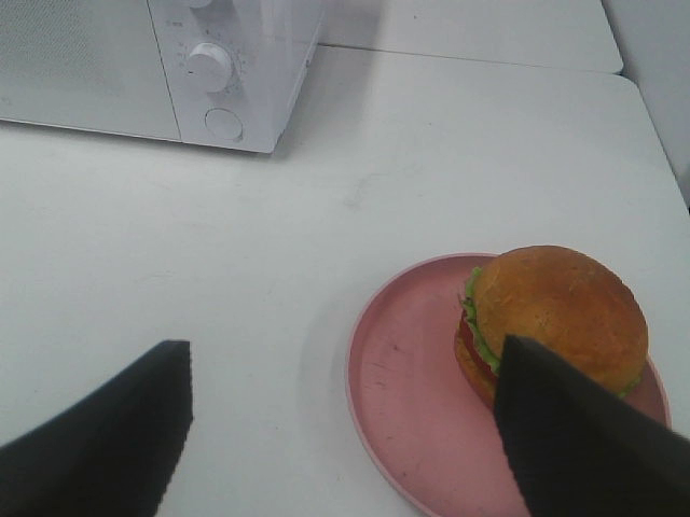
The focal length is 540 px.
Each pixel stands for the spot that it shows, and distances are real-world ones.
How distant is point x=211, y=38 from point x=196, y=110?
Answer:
approx. 80 mm
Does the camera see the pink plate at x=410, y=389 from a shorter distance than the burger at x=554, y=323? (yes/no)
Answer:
no
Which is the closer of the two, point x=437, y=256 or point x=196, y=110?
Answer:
point x=437, y=256
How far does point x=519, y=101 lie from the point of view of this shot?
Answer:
approx. 635 mm
